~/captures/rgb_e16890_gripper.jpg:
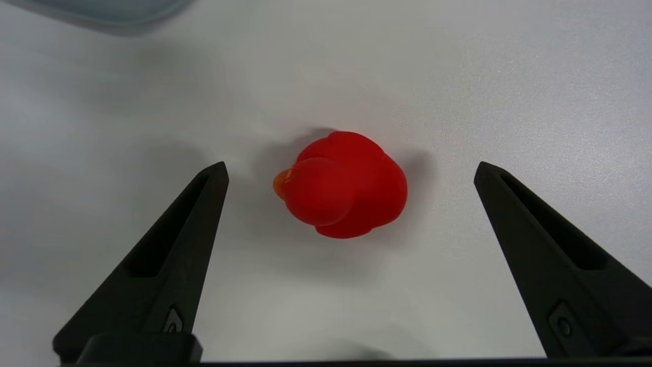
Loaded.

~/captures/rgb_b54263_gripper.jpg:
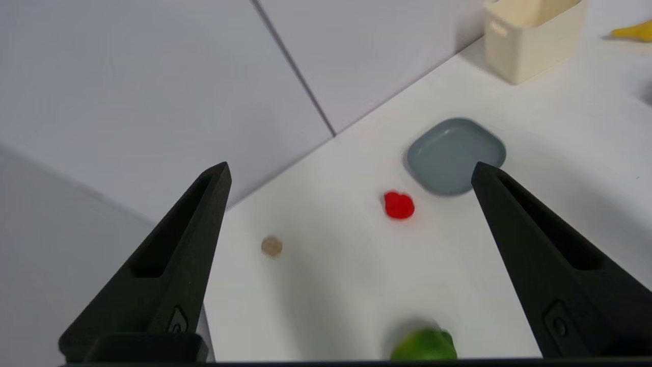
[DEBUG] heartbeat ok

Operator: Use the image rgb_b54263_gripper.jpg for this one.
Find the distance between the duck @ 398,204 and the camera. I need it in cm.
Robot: 53.0
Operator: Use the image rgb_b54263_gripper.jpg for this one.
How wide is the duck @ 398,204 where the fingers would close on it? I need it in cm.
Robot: 5.1
